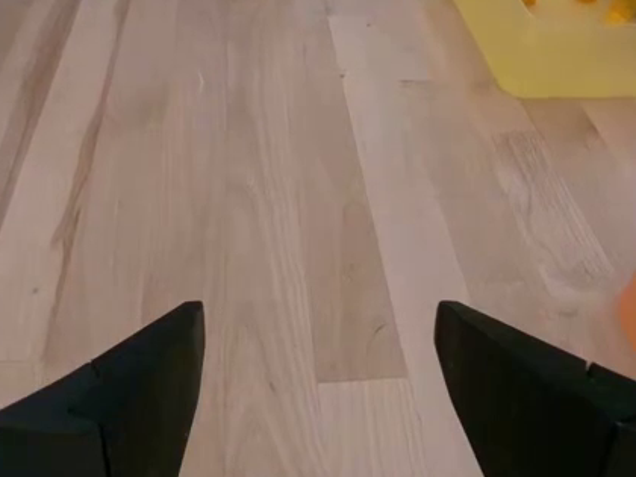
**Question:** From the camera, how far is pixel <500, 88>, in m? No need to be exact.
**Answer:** 0.41m

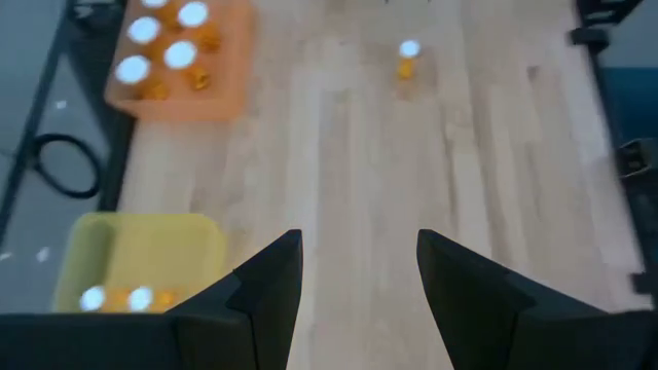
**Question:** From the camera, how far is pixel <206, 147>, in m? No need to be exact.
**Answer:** 0.52m

